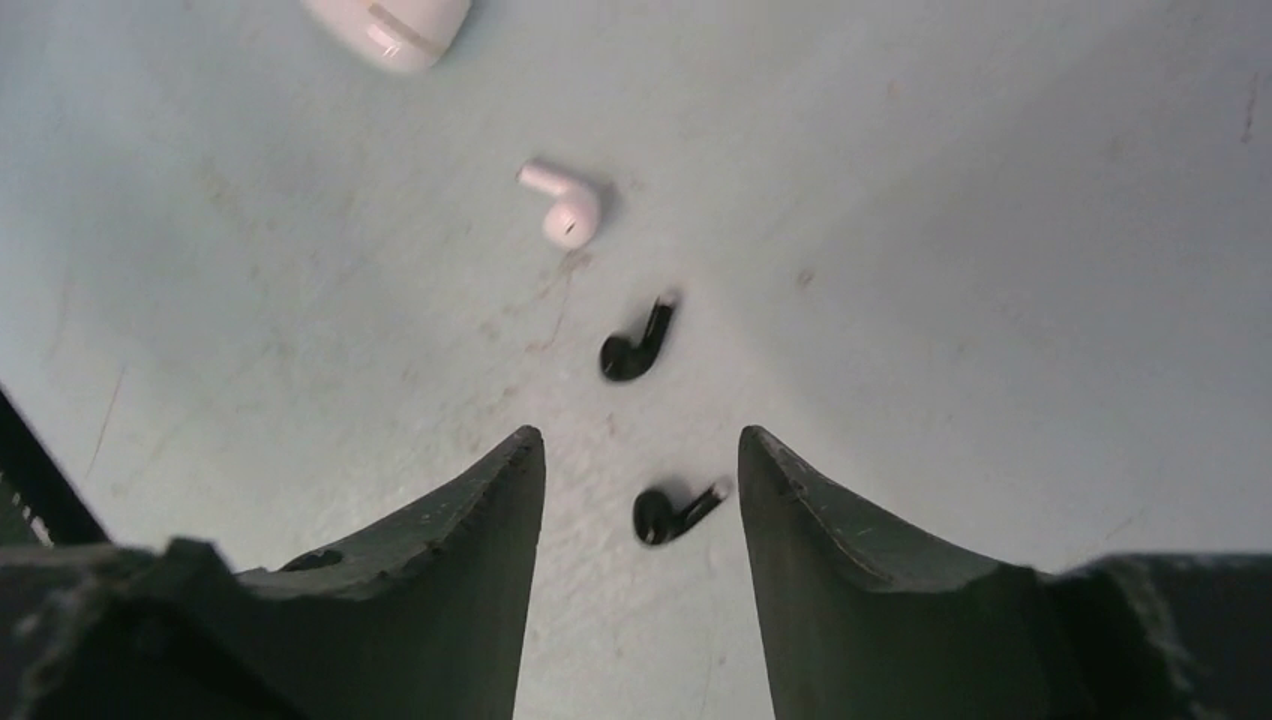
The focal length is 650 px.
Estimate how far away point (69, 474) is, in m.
0.296
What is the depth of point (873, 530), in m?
0.085
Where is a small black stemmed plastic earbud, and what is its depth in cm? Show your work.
Location: (660, 524)
Edge pixels: (633, 519), (710, 511)
Apparent size = √((710 - 633)² + (519 - 511)²) = 77 px
Actual size ≈ 2.5 cm
Distance = focal length × actual size / apparent size = 650 × 2.5 / 77 = 21.1 cm
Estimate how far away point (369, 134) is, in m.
0.216
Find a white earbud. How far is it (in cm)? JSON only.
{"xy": [572, 221], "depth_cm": 19.0}
